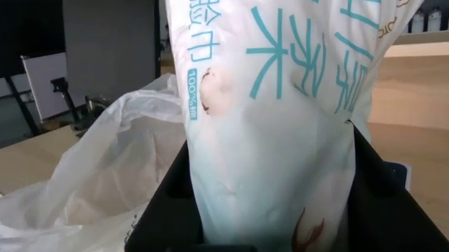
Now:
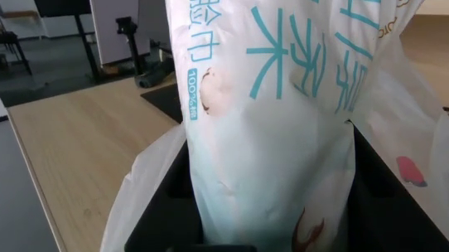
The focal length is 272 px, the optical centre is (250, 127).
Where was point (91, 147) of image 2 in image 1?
[39, 171]
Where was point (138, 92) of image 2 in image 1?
[74, 134]
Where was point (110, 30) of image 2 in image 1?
[46, 89]
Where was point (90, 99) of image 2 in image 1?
[35, 145]
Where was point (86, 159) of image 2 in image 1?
[37, 178]
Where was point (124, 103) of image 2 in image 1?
[63, 142]
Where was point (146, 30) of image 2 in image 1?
[74, 88]
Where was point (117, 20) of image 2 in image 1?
[51, 81]
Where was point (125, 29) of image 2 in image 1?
[60, 87]
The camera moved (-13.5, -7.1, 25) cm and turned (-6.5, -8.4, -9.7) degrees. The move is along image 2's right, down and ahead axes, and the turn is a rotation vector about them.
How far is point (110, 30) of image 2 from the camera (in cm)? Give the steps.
In image 1: (46, 89)
Lens distortion: small
Without the rotation = (46, 89) rotated by (6.5, 8.4, 9.7) degrees = (109, 33)
Shift in y = 33 - 30 = 3 px, too small to triangulate
Depth by eye ≈ 86.9 cm
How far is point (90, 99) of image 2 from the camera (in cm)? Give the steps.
In image 1: (35, 145)
Lens distortion: small
Without the rotation = (35, 145) rotated by (6.5, 8.4, 9.7) degrees = (95, 84)
Shift in y = 84 - 99 = -15 px
Pixels from centre = 84 - 127 = -43 px
Depth = (focal length · move down - pixels from centre · move ahead) / shift = (272 · (-7.1) - (-43) · 25) / (-15) = (-1931.2 - (-1075)) / (-15) = -856.2 / (-15) = 57.1 cm
